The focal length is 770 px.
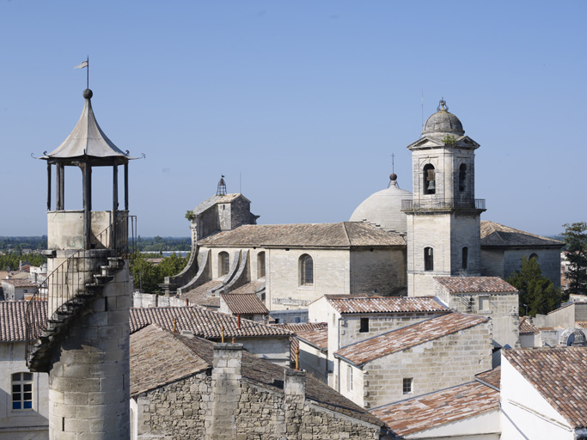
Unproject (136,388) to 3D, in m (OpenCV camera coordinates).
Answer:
(-3.48, 3.73, 16.95)

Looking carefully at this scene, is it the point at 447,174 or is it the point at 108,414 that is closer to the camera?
the point at 108,414

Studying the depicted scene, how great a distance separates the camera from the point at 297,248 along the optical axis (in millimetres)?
48969

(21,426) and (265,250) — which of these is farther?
(265,250)

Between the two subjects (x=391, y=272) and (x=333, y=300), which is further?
(x=391, y=272)

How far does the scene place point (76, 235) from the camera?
1266 cm

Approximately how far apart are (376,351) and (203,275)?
36669mm

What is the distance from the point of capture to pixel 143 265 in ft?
223

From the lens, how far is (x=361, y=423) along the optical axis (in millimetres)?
17000

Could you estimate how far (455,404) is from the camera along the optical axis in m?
20.8

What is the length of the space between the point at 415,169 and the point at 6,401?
92.8 ft

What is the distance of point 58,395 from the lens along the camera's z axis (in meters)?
12.5

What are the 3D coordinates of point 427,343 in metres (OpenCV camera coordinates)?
(3.97, 3.65, 22.72)

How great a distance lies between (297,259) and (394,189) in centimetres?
924

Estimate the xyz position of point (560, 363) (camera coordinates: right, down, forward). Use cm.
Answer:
(687, 368, 1970)

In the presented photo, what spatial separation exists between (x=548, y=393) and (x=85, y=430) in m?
11.2

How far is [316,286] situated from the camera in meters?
47.4

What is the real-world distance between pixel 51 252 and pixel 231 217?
5028cm

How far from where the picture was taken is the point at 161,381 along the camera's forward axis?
16734mm

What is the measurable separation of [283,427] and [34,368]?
19.5 feet

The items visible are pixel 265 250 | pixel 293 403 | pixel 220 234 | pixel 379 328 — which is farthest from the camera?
pixel 220 234

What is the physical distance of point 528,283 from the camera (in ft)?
148

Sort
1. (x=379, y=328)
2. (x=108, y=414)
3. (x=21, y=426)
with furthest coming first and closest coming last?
(x=379, y=328), (x=21, y=426), (x=108, y=414)
